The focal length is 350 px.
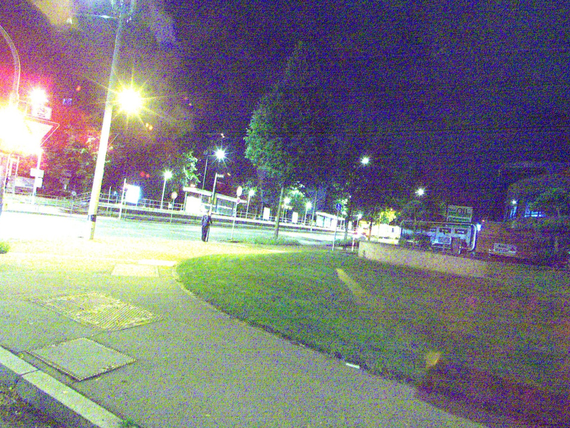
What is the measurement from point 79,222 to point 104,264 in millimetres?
15381

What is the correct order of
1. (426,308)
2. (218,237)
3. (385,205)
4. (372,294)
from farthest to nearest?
(385,205)
(218,237)
(372,294)
(426,308)

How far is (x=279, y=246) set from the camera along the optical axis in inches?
835

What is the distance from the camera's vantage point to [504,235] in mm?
57138

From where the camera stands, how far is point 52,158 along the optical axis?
47.0m

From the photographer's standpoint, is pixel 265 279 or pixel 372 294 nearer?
pixel 372 294

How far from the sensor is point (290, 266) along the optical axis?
25.6ft

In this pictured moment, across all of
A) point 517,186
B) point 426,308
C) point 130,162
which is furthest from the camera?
point 130,162

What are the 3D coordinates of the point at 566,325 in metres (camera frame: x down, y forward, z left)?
(1.55, 5.20, -4.04)

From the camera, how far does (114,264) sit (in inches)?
328

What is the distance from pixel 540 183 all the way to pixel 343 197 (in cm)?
2901

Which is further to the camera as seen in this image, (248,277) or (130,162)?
(130,162)

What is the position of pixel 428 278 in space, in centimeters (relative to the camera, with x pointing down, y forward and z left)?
(116, 664, -266)

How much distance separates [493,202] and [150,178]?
55663 millimetres

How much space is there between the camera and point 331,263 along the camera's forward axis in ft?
25.4

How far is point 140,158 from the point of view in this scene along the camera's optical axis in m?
61.9

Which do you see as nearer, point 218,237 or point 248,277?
point 248,277

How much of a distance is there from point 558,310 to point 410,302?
2407 millimetres

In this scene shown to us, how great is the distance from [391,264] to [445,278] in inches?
54.0

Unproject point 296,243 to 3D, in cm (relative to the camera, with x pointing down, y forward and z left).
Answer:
(202, 2517, -78)

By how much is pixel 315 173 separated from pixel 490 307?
19.7 meters

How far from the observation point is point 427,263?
7756 millimetres

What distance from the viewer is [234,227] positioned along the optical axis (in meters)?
42.6
